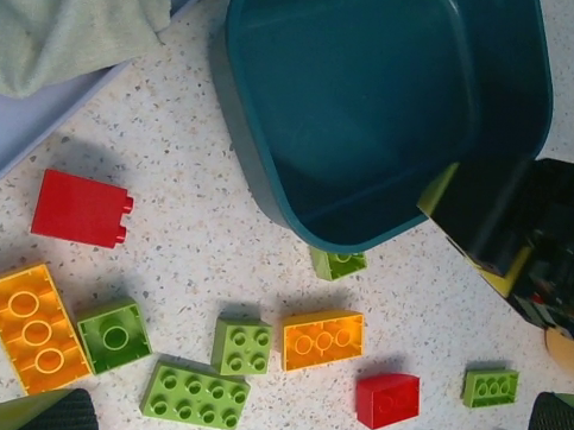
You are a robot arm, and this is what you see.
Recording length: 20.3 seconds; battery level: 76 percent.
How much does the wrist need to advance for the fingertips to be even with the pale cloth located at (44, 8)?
17.3 cm.
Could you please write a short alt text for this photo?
Red, green and orange toy pieces lie scattered on a speckled pale surface beside a teal container.
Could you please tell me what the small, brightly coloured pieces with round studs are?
They are plastic toy building bricks.
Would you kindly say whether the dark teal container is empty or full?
The dark teal container looks empty.
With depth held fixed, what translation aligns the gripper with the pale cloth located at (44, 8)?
Left by 12.8 cm / up by 7.4 cm.
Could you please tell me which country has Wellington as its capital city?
New Zealand
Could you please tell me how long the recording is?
The recording is 20.3 seconds long.
